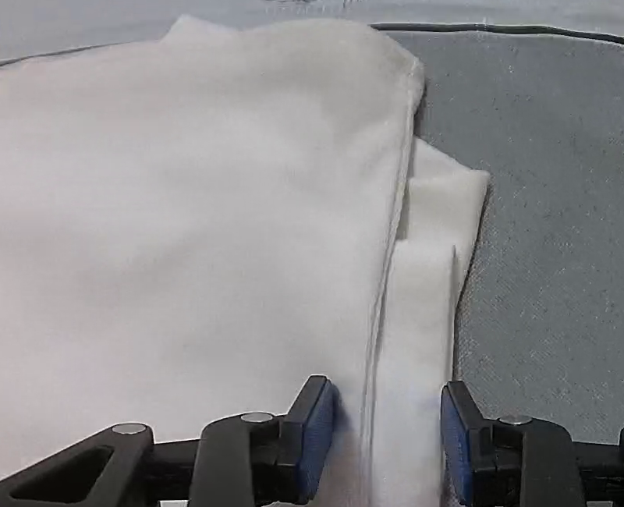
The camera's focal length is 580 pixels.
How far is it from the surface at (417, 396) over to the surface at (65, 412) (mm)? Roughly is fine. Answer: 121mm or so.
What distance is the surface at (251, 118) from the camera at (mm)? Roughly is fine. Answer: Approximately 228mm.
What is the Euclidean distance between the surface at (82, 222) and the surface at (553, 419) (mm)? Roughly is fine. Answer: Estimated: 186mm.
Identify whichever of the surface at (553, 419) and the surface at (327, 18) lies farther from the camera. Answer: That would be the surface at (327, 18).
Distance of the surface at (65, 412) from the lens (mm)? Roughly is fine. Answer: About 188mm from the camera.
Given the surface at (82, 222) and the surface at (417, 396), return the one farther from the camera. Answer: The surface at (82, 222), I'd say.
